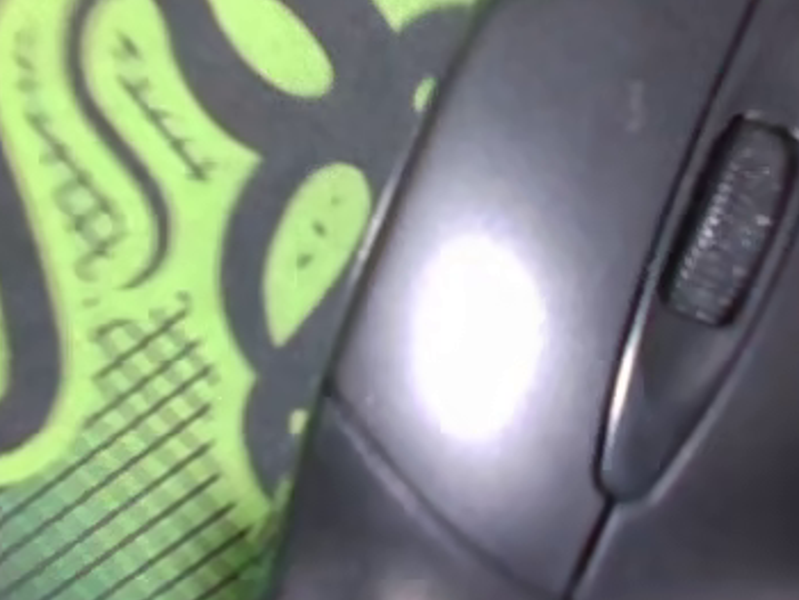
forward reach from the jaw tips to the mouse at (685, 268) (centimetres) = 1.3
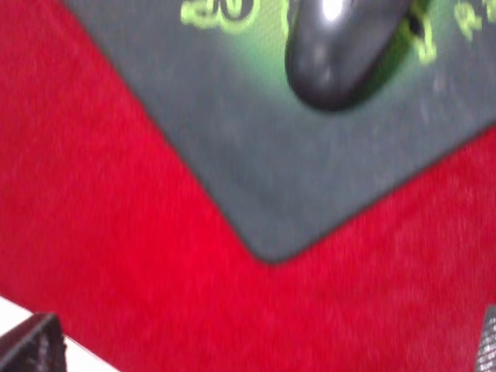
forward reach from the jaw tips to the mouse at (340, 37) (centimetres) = 20.6
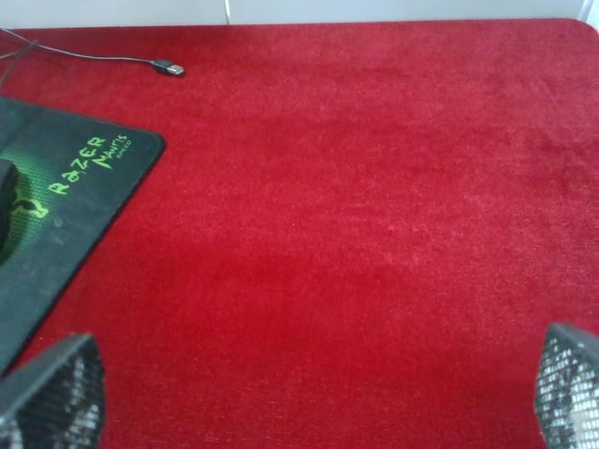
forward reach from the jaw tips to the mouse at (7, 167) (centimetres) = 35.5
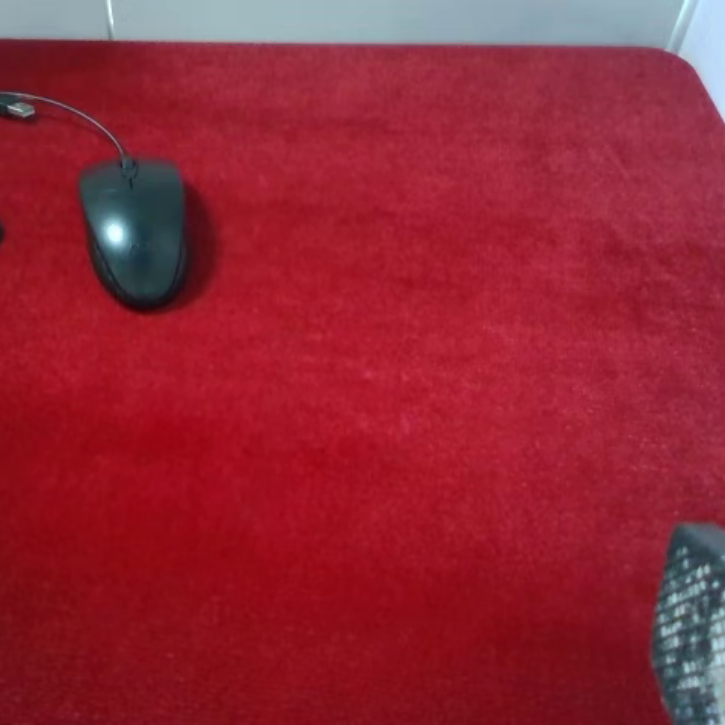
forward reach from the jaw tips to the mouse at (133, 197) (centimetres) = 38.5
